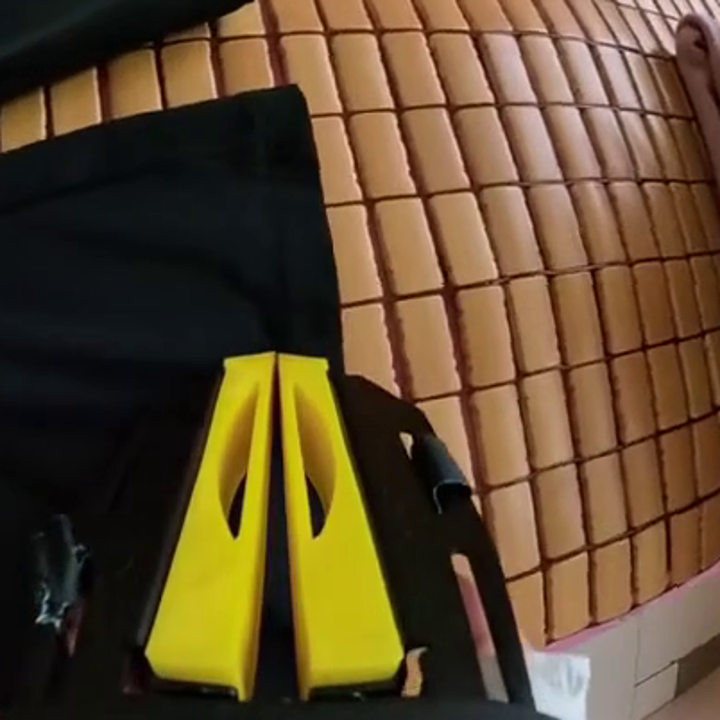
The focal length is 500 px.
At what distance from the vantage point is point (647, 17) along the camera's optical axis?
0.238 metres

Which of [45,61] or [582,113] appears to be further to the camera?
[582,113]

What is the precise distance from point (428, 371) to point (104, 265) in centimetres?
12.0

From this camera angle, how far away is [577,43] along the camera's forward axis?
0.214 m

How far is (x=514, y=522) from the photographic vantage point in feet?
0.613

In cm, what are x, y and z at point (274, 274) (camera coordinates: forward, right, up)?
(16.8, -2.9, 2.9)

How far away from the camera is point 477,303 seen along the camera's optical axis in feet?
0.616

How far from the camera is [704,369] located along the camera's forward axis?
0.218 m

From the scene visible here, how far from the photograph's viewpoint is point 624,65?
223 mm

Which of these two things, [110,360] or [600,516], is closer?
[110,360]

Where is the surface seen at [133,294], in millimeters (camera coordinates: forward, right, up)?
(155, -75, 22)

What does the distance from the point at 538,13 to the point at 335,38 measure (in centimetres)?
11.1

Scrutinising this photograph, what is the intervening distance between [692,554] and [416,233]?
0.660 feet

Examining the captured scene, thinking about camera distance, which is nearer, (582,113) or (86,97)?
(86,97)

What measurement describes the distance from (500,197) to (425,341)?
0.221 feet

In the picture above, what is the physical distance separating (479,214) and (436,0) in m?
0.106

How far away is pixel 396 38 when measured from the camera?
0.620ft

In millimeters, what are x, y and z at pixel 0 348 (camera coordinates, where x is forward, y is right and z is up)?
(139, -119, 4)

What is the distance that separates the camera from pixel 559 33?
211 mm

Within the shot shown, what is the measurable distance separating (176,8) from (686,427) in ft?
0.934

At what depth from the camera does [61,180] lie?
15.0cm
